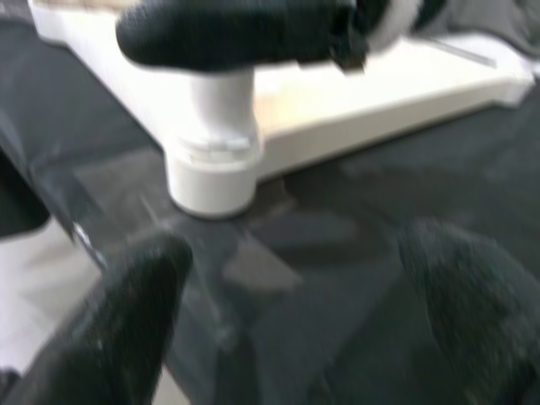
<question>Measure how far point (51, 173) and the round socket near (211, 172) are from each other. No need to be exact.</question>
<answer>110 millimetres</answer>
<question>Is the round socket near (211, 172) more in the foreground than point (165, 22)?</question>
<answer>no</answer>
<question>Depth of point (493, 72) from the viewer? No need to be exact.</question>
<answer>467 millimetres</answer>
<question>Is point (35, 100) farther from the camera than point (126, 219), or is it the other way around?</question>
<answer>point (35, 100)</answer>
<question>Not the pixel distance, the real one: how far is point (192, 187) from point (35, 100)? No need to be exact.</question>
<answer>184 millimetres</answer>
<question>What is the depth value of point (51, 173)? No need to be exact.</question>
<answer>207 millimetres</answer>
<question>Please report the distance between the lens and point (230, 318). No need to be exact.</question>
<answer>153 millimetres</answer>
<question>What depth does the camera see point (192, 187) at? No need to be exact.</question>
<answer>184 millimetres</answer>
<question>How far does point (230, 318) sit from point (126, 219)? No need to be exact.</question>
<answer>83 millimetres</answer>
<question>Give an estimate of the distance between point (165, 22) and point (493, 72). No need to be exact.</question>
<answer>512 millimetres</answer>
